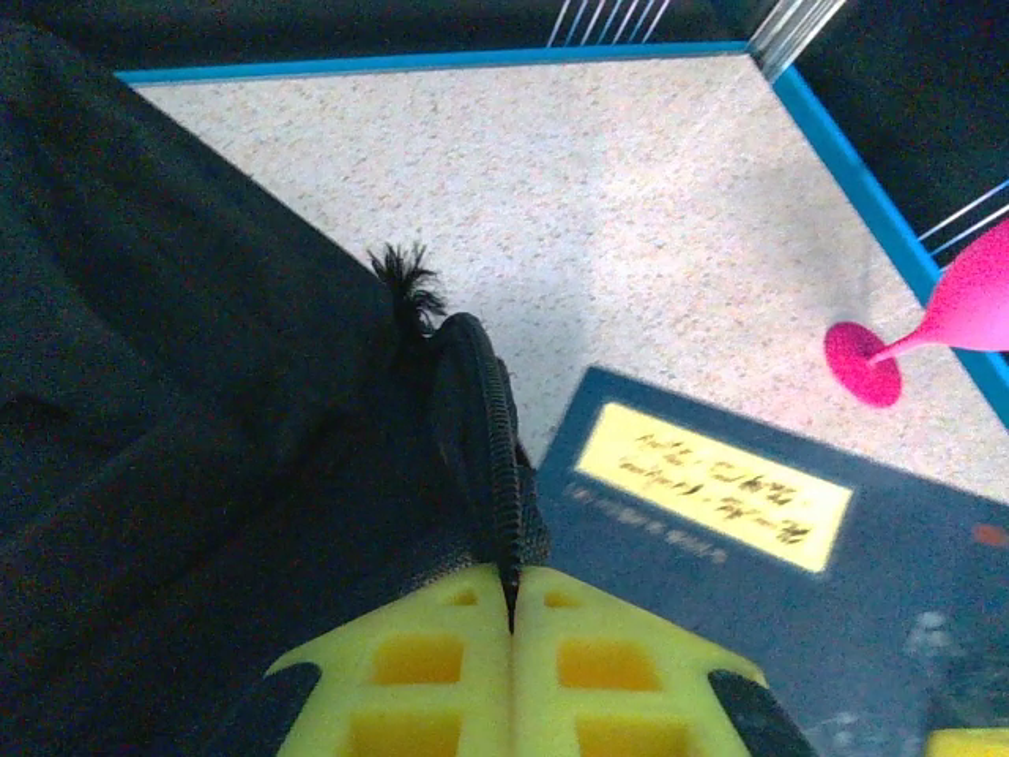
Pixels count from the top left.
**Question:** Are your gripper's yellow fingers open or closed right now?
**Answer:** Closed, pinching dark fabric

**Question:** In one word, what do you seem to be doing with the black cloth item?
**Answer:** Lifting

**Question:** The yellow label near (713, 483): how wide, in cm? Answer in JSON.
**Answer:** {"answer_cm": 3.1}

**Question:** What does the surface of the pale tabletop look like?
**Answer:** It is whitish with small tan and grey speckles all over.

